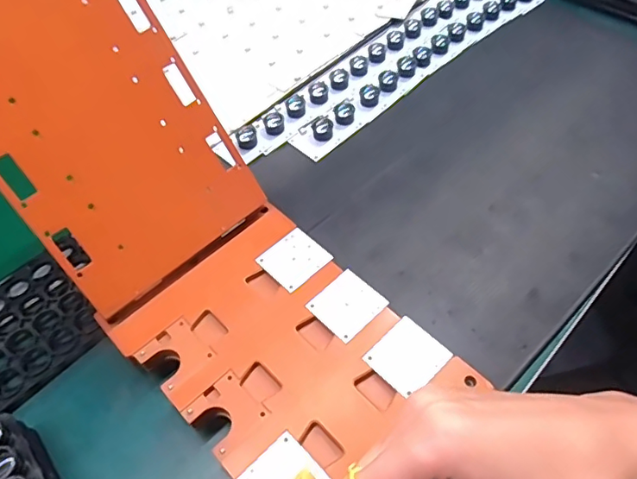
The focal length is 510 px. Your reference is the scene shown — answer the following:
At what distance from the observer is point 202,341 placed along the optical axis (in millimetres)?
381

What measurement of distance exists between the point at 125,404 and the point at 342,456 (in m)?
0.173

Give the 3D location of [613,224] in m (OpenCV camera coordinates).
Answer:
(0.263, -0.013, 0.459)

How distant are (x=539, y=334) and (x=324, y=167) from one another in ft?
0.814

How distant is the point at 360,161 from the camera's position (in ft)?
1.680

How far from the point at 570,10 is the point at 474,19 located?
0.452ft

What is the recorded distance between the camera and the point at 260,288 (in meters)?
0.405

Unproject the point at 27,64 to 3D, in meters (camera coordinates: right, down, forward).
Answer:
(-0.196, -0.118, 0.346)

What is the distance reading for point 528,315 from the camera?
1.346 feet

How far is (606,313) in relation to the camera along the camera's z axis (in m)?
0.900

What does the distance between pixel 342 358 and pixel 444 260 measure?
0.453 ft

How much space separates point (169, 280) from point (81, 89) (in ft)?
0.510

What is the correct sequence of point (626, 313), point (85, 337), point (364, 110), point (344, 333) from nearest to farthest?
point (344, 333) → point (85, 337) → point (364, 110) → point (626, 313)

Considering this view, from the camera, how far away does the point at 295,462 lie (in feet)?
1.070

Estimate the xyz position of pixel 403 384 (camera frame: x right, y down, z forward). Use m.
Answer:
(0.058, 0.099, 0.352)

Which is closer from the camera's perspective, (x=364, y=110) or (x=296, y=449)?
(x=296, y=449)

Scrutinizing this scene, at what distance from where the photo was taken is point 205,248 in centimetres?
42.3

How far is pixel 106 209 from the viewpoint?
1.238ft

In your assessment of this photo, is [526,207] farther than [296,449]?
Yes

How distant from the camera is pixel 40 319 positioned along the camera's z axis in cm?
42.5

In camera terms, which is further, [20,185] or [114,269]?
[114,269]

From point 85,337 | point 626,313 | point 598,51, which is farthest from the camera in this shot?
point 626,313
